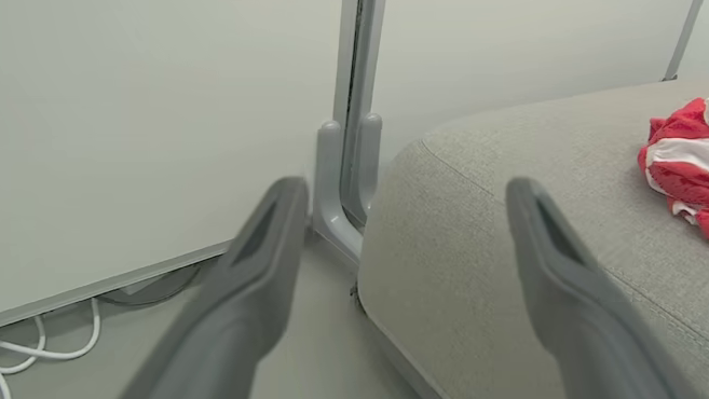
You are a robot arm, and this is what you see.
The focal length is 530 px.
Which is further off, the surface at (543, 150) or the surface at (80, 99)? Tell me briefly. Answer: The surface at (80, 99) is farther.
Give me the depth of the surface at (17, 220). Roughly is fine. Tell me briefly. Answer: 63 centimeters.
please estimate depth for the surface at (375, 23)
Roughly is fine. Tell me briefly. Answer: I'd say 77 centimeters.
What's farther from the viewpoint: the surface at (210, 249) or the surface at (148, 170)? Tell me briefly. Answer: The surface at (210, 249) lies farther out.
